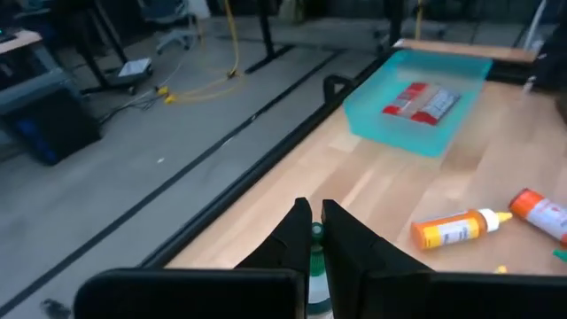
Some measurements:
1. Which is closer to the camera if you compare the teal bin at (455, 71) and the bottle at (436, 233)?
The bottle.
